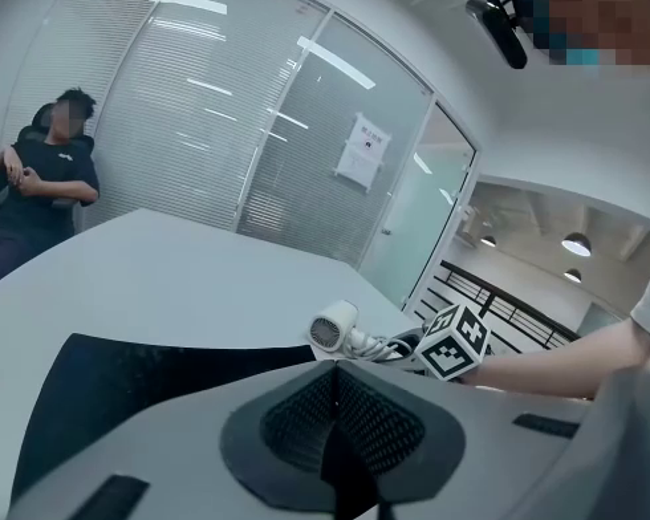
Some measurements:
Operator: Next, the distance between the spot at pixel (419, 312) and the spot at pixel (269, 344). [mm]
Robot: That's roughly 2374 mm.
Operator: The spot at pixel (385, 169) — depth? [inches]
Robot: I'd estimate 56.0 in.
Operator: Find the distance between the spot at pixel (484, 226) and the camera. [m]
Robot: The spot at pixel (484, 226) sits about 3.154 m away.
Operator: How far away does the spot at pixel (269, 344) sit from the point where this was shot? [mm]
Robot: Roughly 325 mm.
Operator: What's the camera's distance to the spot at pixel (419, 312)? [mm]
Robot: The depth is 2273 mm.
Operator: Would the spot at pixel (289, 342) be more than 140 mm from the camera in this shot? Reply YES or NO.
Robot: YES.
